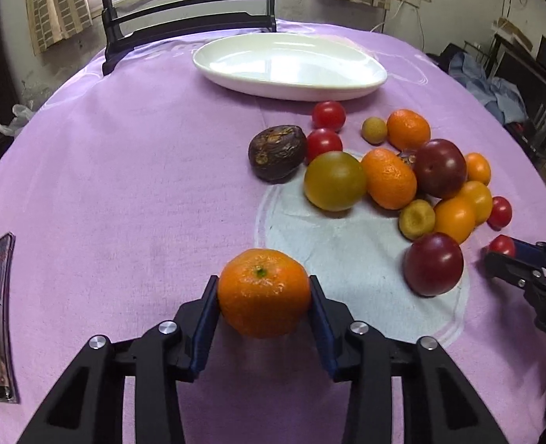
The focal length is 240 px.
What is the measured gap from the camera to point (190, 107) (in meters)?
0.223

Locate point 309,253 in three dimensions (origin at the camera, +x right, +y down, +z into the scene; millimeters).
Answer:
(22, 19, 141)

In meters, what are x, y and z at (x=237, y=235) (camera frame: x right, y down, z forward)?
(-0.022, 0.008, 0.145)

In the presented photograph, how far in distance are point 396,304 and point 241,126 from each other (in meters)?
0.187

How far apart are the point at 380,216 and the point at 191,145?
0.525 ft

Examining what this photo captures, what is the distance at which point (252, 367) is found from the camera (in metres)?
0.104

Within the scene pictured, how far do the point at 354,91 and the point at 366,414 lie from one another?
24.5 centimetres

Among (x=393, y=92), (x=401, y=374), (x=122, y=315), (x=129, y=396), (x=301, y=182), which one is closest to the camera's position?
(x=401, y=374)

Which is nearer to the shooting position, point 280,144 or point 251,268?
point 251,268

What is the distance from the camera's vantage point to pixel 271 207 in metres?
0.158

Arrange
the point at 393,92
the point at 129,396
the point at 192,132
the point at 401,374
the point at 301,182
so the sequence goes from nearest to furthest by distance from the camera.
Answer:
the point at 401,374 < the point at 129,396 < the point at 301,182 < the point at 192,132 < the point at 393,92

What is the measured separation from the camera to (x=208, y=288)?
10.4cm

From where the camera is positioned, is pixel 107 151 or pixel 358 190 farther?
pixel 107 151

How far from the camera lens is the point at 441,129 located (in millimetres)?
241

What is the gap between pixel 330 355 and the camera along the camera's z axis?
70 mm

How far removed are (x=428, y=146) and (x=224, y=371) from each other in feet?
0.593

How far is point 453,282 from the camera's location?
10.6 cm

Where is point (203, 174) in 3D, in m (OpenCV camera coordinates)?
(-0.052, -0.035, 0.171)

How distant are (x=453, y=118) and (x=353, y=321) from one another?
0.356 m

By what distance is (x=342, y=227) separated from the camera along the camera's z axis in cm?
15.2

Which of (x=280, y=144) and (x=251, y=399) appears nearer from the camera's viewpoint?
(x=251, y=399)

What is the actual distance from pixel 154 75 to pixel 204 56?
3.22 inches

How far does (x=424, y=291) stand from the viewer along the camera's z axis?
11.5 cm
